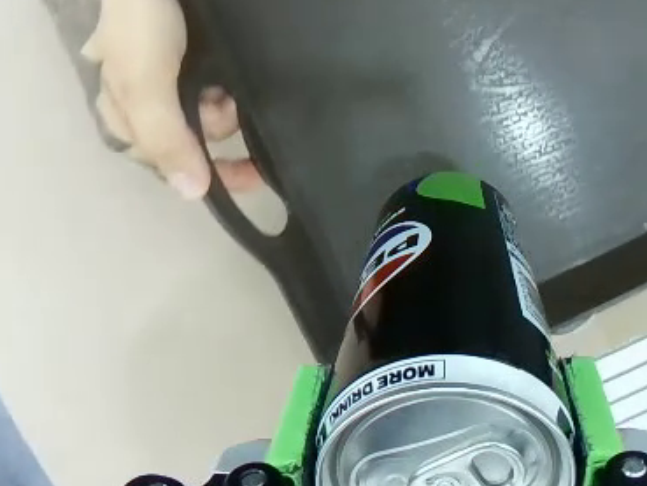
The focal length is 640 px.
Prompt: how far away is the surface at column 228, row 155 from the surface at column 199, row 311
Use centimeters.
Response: Straight-line distance, the surface at column 199, row 311 to the surface at column 228, row 155: 24.1 cm.

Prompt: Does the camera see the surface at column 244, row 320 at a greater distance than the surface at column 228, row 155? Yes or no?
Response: Yes.

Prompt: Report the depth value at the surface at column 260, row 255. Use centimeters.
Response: The surface at column 260, row 255 has a depth from the camera of 32.3 cm.

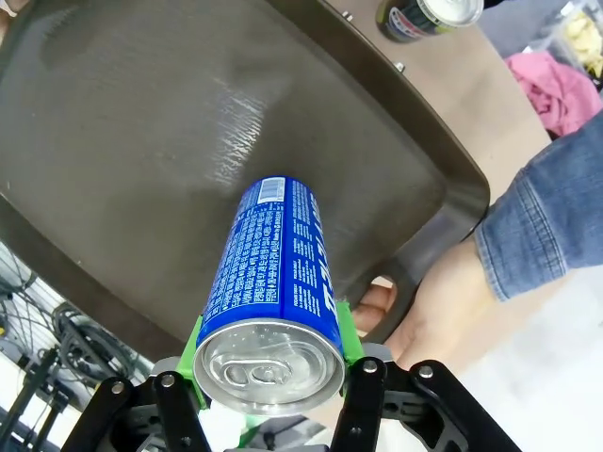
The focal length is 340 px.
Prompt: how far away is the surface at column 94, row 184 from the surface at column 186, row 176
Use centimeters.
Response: Straight-line distance, the surface at column 186, row 176 to the surface at column 94, row 184: 7.4 cm.

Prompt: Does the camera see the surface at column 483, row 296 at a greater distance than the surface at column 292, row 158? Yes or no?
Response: No.

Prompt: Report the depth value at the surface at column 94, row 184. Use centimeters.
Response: The surface at column 94, row 184 has a depth from the camera of 22.2 cm.

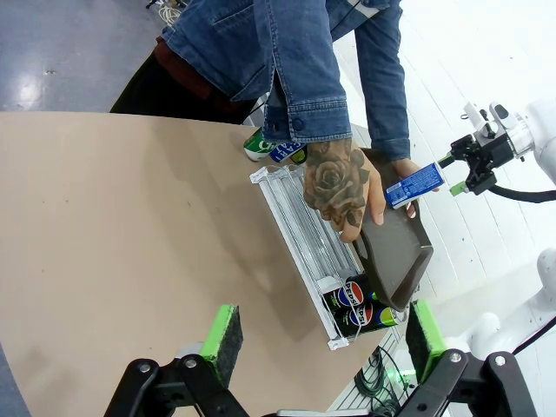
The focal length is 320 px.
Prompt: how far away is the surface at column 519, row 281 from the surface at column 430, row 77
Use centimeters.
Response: Straight-line distance, the surface at column 430, row 77 to the surface at column 519, row 281: 138.8 cm.

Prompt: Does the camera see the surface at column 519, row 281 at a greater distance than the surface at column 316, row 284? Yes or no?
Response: Yes.

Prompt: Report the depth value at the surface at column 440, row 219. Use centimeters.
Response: The surface at column 440, row 219 has a depth from the camera of 183.0 cm.

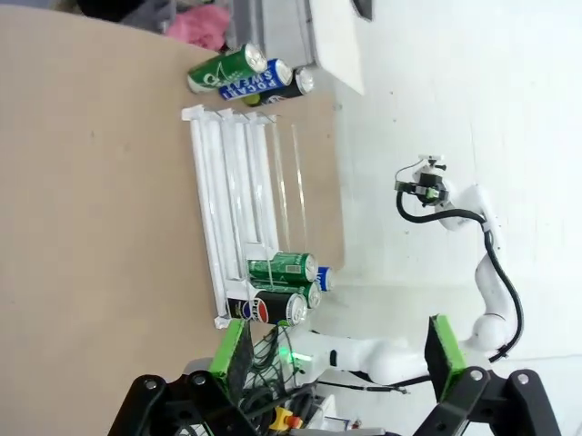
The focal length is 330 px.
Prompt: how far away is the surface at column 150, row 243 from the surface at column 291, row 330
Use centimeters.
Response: Straight-line distance, the surface at column 291, row 330 to the surface at column 150, row 243: 77.4 cm.

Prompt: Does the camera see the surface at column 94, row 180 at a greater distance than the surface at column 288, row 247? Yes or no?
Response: No.

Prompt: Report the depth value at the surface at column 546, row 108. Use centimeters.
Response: The surface at column 546, row 108 has a depth from the camera of 132.7 cm.

